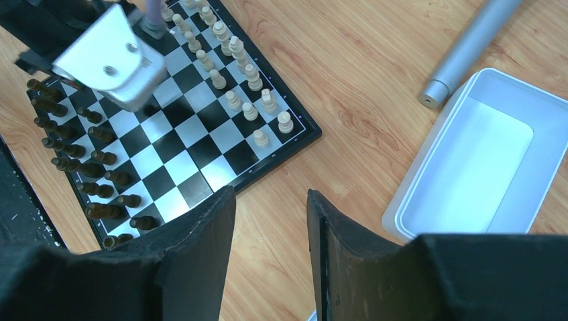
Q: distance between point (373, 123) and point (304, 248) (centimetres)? Best guess: 16.7 centimetres.
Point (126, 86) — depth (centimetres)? Estimated at 17.6 centimetres.
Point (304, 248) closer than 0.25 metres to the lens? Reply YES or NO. NO
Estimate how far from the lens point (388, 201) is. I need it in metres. Estimated at 0.324 metres.
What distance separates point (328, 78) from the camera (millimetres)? Approximately 363 millimetres.
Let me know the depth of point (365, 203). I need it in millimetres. I'd say 325 millimetres.
